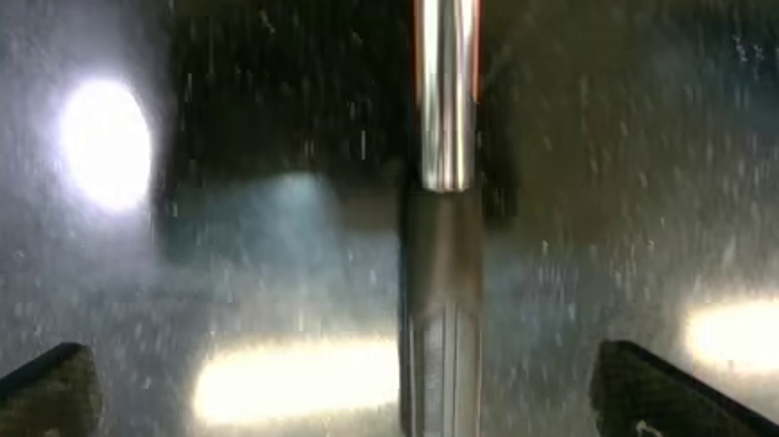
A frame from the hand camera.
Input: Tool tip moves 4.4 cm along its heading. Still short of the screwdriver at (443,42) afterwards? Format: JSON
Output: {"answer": false}
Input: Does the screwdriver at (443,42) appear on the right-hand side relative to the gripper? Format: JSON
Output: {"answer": true}
